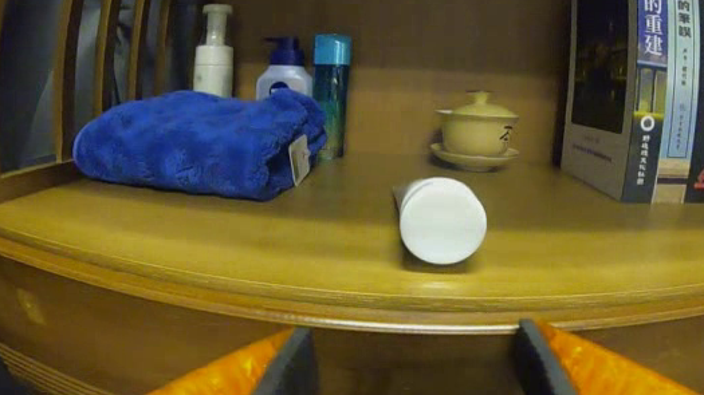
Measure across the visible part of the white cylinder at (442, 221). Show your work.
Physical size: about 4.1 cm
Edge pixels: (397, 226), (486, 217)
Apparent size = sqrt((486 - 397)^2 + (226 - 217)^2) = 89 px
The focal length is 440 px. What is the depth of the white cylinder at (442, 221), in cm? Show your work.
Distance = focal length * physical size / apparent size = 440 * 4.1 / 89 = 20.3 cm
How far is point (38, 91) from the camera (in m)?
0.262
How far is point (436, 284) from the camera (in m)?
0.181
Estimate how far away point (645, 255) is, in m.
0.220
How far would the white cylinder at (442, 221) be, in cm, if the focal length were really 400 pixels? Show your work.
Distance = focal length * physical size / apparent size = 400 * 4.1 / 89 = 18.4 cm
